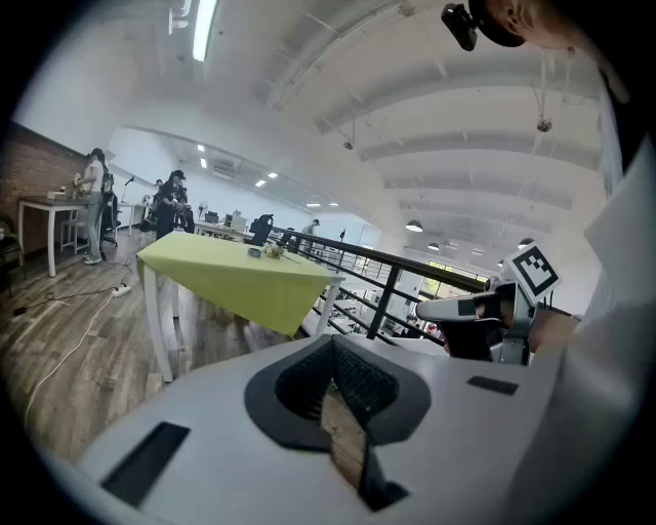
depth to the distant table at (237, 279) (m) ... 0.64
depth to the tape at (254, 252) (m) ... 0.91
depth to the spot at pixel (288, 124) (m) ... 2.58
